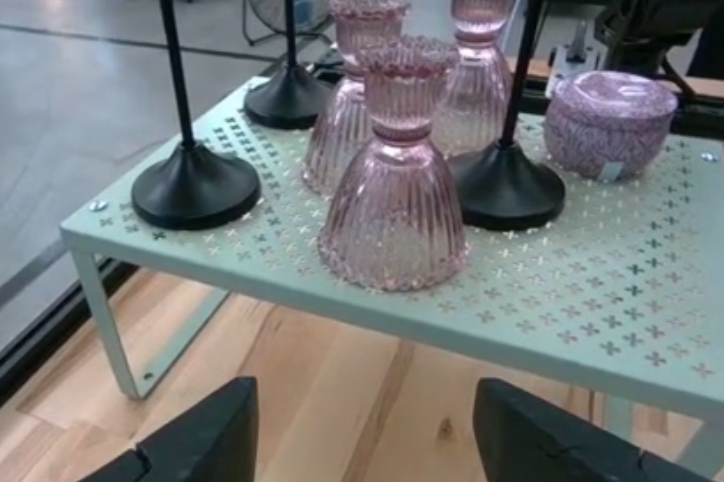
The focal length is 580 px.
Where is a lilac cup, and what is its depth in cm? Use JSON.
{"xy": [613, 108], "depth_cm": 29.2}
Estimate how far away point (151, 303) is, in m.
0.450
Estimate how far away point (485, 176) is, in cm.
28.5
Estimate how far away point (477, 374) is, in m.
0.389
